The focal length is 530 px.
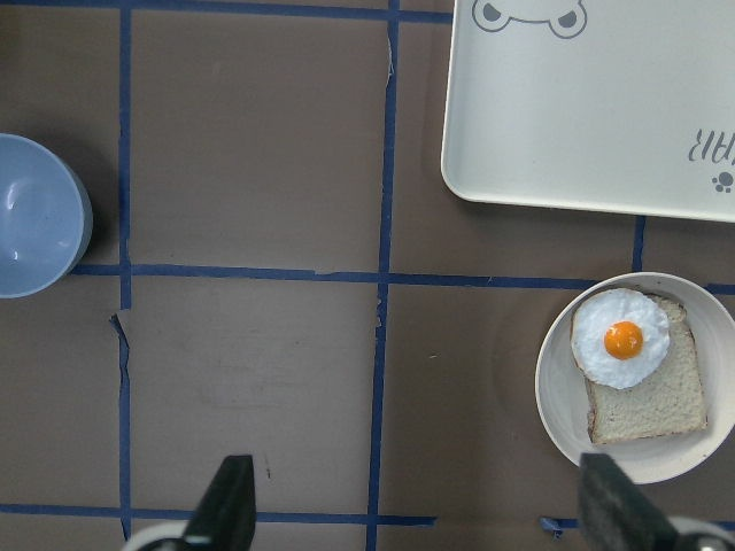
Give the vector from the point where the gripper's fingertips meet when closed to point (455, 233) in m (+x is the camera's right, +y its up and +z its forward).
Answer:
(0.066, 0.097, 0.337)

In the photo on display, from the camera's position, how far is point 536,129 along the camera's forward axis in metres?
0.490

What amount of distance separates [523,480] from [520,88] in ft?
1.227

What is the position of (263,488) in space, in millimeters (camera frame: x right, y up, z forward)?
(-106, -208, 515)

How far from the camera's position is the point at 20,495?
0.511 metres

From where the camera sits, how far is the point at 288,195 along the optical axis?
1.612ft

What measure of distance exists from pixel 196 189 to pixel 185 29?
0.471ft

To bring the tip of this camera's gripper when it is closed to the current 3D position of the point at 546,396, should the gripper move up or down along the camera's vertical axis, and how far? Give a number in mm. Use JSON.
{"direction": "down", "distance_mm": 55}

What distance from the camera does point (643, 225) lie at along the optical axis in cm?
50.2

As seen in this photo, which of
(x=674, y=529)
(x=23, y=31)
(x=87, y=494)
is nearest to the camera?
(x=674, y=529)

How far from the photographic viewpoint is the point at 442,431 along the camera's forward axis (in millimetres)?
514

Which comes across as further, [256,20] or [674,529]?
[256,20]

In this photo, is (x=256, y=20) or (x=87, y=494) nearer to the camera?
(x=256, y=20)

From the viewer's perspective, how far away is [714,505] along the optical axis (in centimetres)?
52.8

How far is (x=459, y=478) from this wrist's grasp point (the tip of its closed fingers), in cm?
39.2

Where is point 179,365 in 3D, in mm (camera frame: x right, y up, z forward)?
(-183, -86, 503)

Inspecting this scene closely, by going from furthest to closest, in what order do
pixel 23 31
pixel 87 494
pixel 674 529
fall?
pixel 87 494 → pixel 23 31 → pixel 674 529

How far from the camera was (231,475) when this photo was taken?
0.132 m

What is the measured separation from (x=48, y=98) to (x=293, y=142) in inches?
8.83

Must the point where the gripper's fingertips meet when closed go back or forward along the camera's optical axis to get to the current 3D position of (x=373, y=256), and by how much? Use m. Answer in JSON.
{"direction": "forward", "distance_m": 0.338}

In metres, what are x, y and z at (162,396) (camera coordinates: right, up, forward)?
(-0.200, -0.116, 0.505)

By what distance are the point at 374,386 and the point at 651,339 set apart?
0.845ft

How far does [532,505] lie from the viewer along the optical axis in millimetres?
523

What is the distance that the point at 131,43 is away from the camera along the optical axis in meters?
0.476

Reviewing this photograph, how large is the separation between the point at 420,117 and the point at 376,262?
0.139 metres

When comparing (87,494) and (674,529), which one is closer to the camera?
(674,529)

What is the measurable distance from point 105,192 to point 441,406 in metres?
0.373
